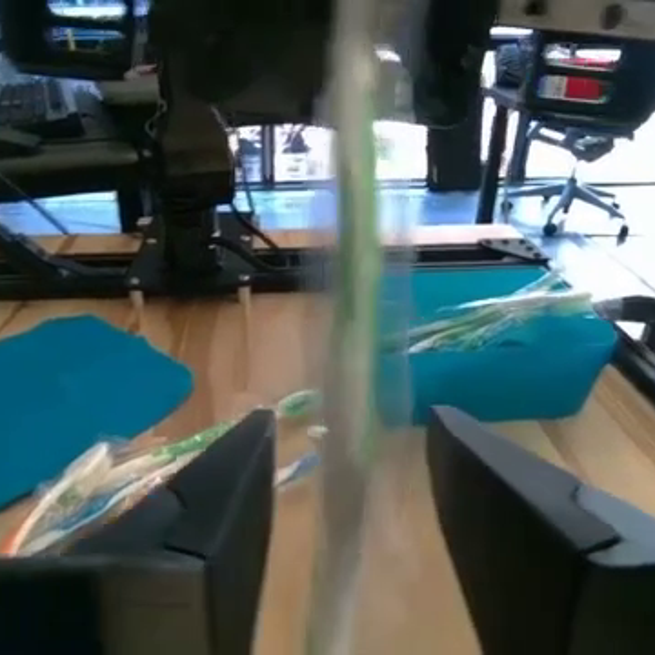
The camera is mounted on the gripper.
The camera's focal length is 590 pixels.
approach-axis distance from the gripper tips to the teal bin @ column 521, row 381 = 10.8 inches.
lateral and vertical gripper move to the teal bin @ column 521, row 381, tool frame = 5.5 inches to the right and 4.9 inches down.
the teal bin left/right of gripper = Right.
